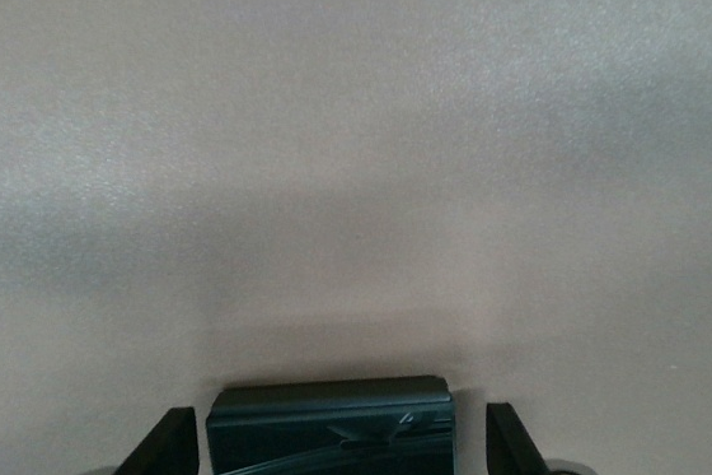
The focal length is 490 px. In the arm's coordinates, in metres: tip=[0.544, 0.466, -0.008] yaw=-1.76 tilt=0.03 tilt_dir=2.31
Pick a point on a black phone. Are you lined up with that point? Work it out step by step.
Black phone: pixel (331, 457)
Going straight down, the gripper lands at: (342, 414)
Error right in the image ≈ -0.002 m
Error up in the image ≈ 0.000 m
Image right, in the arm's axes = (cos(yaw), sin(yaw)) = (cos(-1.76), sin(-1.76)) = (-0.188, -0.982)
Image up, in the arm's axes = (-sin(yaw), cos(yaw)) = (0.982, -0.188)
Move = error right × image right + error up × image up = -0.002 × (-0.188, -0.982) + 0.000 × (0.982, -0.188) = (0.000, 0.002) m
Goal = tip + move = (0.544, 0.466) + (0.000, 0.002) = (0.544, 0.468) m
Distance to move = √(0.000² + 0.002²) = 0.002 m
Lined up (within 0.02 m)? 0.002 < 0.02, so yes
